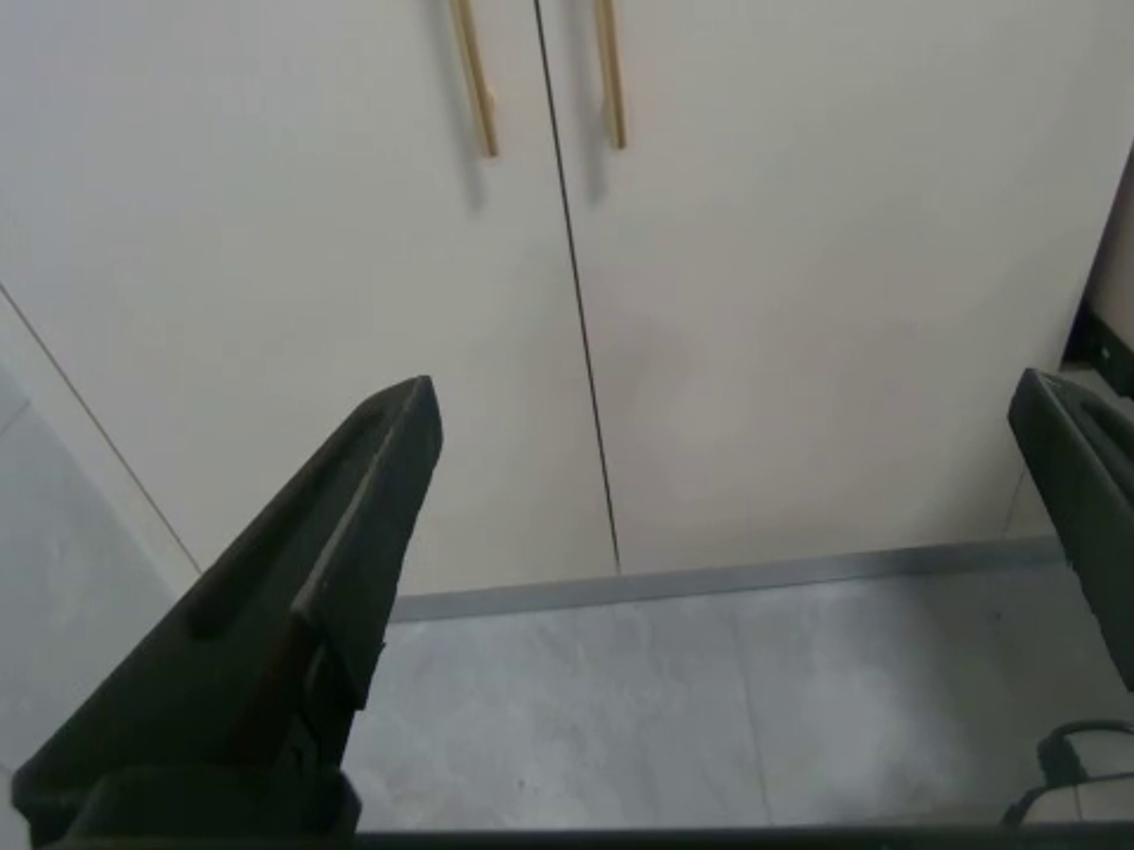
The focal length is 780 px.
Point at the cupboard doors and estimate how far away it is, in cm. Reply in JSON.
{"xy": [820, 286], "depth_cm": 59.7}
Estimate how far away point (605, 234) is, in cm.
55.3
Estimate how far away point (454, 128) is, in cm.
49.5
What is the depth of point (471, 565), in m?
0.76
